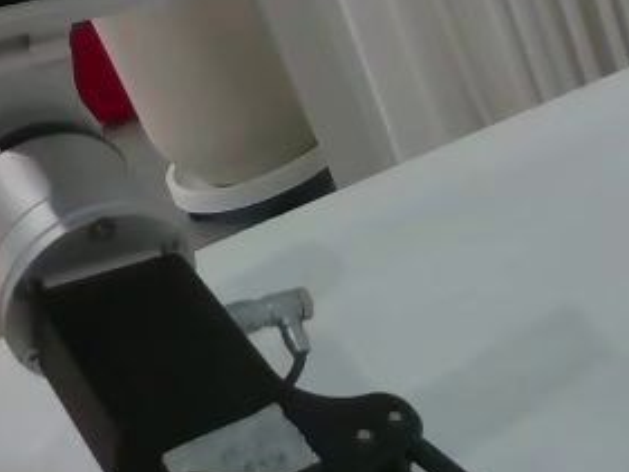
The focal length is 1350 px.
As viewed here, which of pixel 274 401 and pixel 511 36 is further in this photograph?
pixel 511 36

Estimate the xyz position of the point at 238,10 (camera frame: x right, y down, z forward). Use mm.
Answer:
(-125, -369, 2234)

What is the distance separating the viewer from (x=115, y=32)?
235.6 centimetres

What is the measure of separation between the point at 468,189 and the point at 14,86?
1.026 feet

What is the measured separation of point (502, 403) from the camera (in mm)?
493

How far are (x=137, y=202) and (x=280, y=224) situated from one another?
33.3cm

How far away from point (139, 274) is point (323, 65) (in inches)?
64.91

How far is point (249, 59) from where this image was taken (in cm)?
227.7

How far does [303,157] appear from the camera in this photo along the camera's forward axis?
235.1 centimetres

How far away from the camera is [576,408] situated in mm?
474

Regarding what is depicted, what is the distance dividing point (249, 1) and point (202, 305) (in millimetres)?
1910

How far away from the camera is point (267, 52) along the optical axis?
227.8 centimetres

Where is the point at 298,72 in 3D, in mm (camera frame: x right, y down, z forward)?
(-24, -242, 2029)

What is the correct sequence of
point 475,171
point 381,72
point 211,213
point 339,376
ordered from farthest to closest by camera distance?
point 211,213
point 381,72
point 475,171
point 339,376

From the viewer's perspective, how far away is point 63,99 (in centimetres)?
39.5

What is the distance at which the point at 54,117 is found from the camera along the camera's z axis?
39.2 centimetres

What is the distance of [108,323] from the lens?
34.6 cm

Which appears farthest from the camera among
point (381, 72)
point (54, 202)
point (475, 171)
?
point (381, 72)

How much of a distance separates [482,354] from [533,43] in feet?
4.751

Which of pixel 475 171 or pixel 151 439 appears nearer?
pixel 151 439

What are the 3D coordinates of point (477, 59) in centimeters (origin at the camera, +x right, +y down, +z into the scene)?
(22.6, -24.5, 191.3)

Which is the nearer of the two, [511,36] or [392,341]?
[392,341]

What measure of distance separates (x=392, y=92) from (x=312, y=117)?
212 mm
